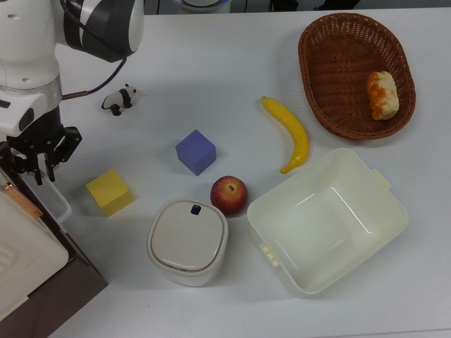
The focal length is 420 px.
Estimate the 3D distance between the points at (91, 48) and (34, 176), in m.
0.27
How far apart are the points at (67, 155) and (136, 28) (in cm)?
26.2
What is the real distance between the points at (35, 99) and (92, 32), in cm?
11.5
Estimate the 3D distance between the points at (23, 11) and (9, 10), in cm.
1.4
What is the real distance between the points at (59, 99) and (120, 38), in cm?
12.8
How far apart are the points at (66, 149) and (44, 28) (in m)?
0.24
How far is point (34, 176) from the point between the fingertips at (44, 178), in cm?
2.6
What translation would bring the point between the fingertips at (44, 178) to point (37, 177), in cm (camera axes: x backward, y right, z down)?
2.6, -0.1, -0.2
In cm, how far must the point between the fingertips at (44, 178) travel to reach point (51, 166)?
4.3
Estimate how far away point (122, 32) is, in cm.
55.6
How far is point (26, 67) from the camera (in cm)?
52.1
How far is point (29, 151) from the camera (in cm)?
64.7
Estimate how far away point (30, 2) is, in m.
0.47
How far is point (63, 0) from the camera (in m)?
0.54
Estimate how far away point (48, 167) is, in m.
0.71
